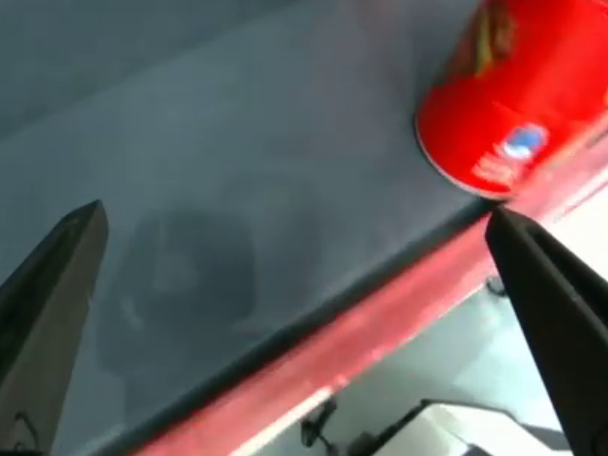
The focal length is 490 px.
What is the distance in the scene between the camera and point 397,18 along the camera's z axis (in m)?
0.258

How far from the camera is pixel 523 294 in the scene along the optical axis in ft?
0.382

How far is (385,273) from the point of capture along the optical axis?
0.656 feet

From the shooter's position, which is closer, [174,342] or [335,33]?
[174,342]

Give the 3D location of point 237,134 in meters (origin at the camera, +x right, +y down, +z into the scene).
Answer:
(-0.030, -0.042, 0.219)

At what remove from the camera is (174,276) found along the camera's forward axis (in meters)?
0.188

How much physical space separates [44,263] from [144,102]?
14.5 cm

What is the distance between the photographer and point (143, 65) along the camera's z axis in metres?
0.230

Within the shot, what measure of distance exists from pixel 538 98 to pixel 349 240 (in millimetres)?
83

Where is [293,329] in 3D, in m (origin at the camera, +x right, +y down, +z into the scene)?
(-0.004, 0.039, 0.186)

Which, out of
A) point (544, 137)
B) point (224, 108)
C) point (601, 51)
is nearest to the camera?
point (601, 51)

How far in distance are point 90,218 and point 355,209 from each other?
122mm

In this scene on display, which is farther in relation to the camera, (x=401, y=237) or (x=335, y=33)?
(x=335, y=33)

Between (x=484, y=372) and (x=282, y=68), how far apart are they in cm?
112.5

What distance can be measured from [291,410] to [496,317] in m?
1.158

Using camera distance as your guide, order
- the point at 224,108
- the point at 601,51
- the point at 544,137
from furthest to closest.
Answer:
1. the point at 224,108
2. the point at 544,137
3. the point at 601,51

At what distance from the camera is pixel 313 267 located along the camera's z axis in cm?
19.6

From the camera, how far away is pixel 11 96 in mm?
215

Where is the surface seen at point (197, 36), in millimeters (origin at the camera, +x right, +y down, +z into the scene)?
(-53, -94, 240)

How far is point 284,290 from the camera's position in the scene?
7.50 inches

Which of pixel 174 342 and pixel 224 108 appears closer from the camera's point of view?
pixel 174 342

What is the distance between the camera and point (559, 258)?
0.369 ft

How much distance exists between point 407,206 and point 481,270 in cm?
5.2
